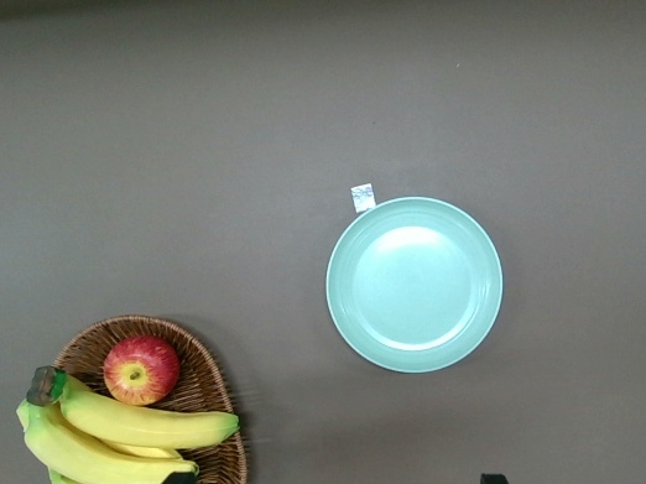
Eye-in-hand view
1. To crop this photo so the tiny white tag at (361, 196) is cut out but the red apple stays in, which side should be trimmed: right or left?
(1) right (2) left
1
2. If the aim is to nudge the red apple so it ends up further from the tiny white tag at (361, 196), should the gripper contact the red apple on its right or left side from the camera's perspective?
(1) right (2) left
1
3. A horizontal line sweeps down the photo from the top edge. Which of the red apple or the tiny white tag at (361, 196) does it touch first?
(1) the red apple (2) the tiny white tag
2
